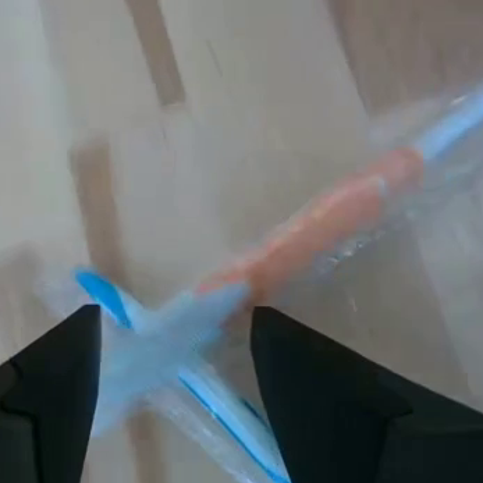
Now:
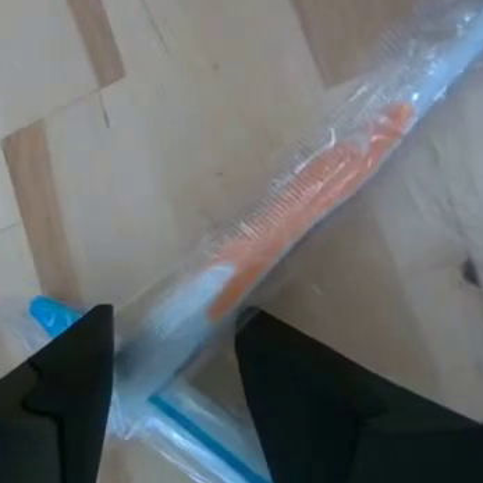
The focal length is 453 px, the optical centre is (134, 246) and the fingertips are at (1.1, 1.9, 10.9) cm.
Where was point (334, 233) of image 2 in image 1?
[376, 252]
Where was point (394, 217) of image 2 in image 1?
[434, 243]
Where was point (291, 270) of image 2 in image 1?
[330, 282]
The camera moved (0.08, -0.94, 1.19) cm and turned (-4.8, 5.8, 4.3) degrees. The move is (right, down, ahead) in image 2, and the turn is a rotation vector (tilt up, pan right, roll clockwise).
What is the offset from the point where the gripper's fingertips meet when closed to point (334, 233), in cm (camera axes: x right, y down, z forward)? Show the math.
Same point in image 1: (376, 252)
Lens distortion: small
With the camera's turn undone = (376, 252) rotated by (4.8, -5.8, -4.3) degrees = (319, 199)
Shift in y = 199 - 233 = -34 px
Pixels from centre = 199 - 246 = -47 px
Depth = (focal length * move down - pixels from centre * move ahead) / shift = (453 * (-0.94) - (-47) * 1.19) / (-34) = (-425.82 - (-55.93)) / (-34) = -369.89 / (-34) = 10.9 cm
Right of the camera = (x - centre x) * depth / focal length = (334 - 134) * 10.9 / 453 = 4.8 cm
Down from the camera = (y - centre y) * depth / focal length = (233 - 246) * 10.9 / 453 = -0.3 cm
Offset = (right, down, depth) - fingertips = (4.8, -0.3, 10.9) - (1.1, 1.9, 10.9) = (3.7, -2.2, 0.0) cm
Would closing now pinch that exact spot? no
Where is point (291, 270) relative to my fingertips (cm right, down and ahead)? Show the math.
Same point in image 1: (330, 282)
Lens distortion: small
With the camera's turn undone = (330, 282) rotated by (4.8, -5.8, -4.3) degrees = (278, 231)
Shift in y = 231 - 270 = -39 px
Pixels from centre = 231 - 246 = -15 px
Depth = (focal length * move down - pixels from centre * move ahead) / shift = (453 * (-0.94) - (-15) * 1.19) / (-39) = (-425.82 - (-17.85)) / (-39) = -407.97 / (-39) = 10.5 cm
Right of the camera = (x - centre x) * depth / focal length = (291 - 134) * 10.5 / 453 = 3.6 cm
Down from the camera = (y - centre y) * depth / focal length = (270 - 246) * 10.5 / 453 = 0.6 cm
Offset = (right, down, depth) - fingertips = (3.6, 0.6, 10.5) - (1.1, 1.9, 10.9) = (2.5, -1.3, -0.4) cm
Would closing now pinch that exact spot? maybe
